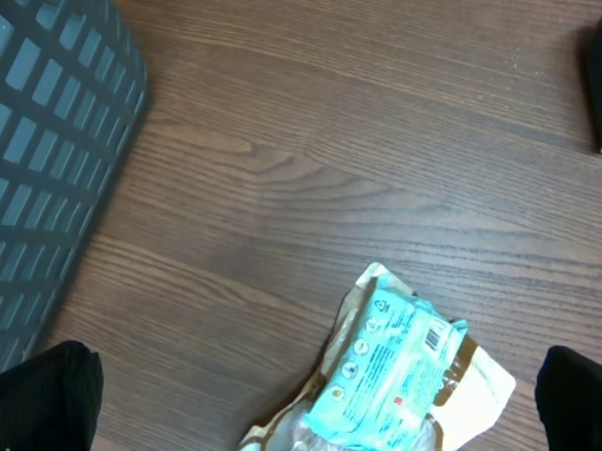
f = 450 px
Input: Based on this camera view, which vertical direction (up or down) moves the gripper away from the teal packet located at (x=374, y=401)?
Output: up
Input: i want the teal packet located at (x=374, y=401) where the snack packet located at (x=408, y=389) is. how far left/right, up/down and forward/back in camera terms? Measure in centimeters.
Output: 2.6 centimetres right, 0.9 centimetres up and 0.1 centimetres forward
